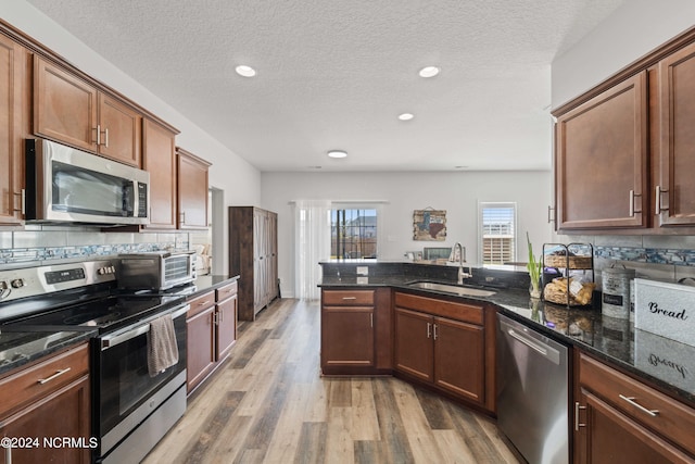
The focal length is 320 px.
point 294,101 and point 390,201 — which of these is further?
point 390,201

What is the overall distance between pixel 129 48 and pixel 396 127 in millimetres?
2631

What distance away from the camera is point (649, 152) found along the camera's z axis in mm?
1385

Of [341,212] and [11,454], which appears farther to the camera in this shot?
[341,212]

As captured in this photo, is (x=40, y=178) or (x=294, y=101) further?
(x=294, y=101)

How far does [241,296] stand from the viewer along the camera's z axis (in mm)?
4781

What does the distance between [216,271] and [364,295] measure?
2.76 metres

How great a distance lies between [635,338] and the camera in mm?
1391

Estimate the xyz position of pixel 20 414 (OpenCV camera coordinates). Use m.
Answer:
(-1.19, 0.66, 1.15)

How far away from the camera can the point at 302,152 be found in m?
4.91

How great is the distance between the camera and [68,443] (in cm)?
137

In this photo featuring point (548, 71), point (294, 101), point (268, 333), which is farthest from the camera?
point (268, 333)

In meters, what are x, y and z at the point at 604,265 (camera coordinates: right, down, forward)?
(1.62, 0.21, 2.00)

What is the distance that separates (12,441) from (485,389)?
8.06ft

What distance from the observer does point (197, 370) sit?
2539 millimetres

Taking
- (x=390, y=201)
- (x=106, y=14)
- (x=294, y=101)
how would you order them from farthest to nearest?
(x=390, y=201)
(x=294, y=101)
(x=106, y=14)

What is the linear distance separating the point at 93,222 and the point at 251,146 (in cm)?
297

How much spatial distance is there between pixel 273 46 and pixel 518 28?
5.12 ft

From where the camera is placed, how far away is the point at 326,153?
4980 millimetres

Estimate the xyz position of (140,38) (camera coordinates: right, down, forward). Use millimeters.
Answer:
(-1343, -1255, 2059)

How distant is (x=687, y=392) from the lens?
937 millimetres

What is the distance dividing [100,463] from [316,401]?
54.8 inches

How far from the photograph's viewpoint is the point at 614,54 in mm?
1828
